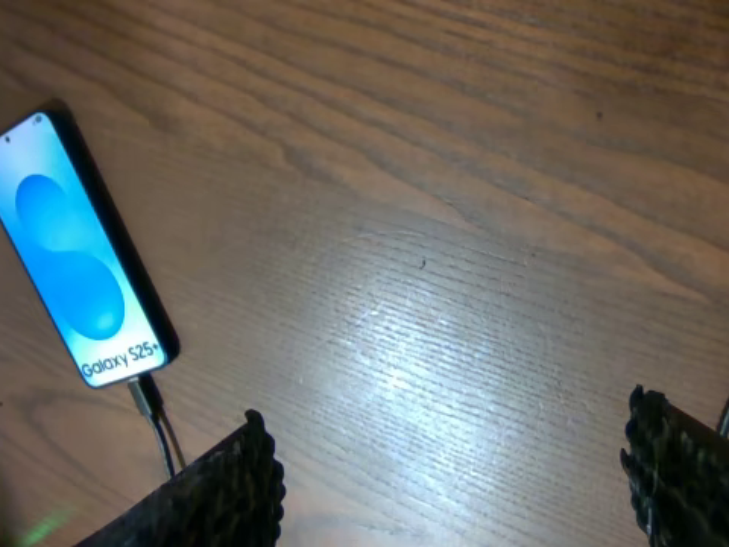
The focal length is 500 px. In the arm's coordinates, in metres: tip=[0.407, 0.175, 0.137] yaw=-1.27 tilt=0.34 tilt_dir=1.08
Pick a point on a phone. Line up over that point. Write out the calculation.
Phone: at (37, 172)
Where the gripper would land: (510, 288)
Gap right in the image ≈ -0.265 m
Gap up in the image ≈ 0.053 m
Image right, in the arm's axes = (cos(yaw), sin(yaw)) = (cos(-1.27), sin(-1.27)) = (0.296, -0.955)
Image up, in the arm's axes = (-sin(yaw), cos(yaw)) = (0.955, 0.296)
Move = gap right × image right + gap up × image up = -0.265 × (0.296, -0.955) + 0.053 × (0.955, 0.296) = (-0.028, 0.269) m
Target = tip + move = (0.407, 0.175) + (-0.028, 0.269) = (0.379, 0.444) m
Distance to move = √((-0.028)² + 0.269²) = 0.270 m
Already lined up (within 0.02 m)? 0.270 ≥ 0.02, so no
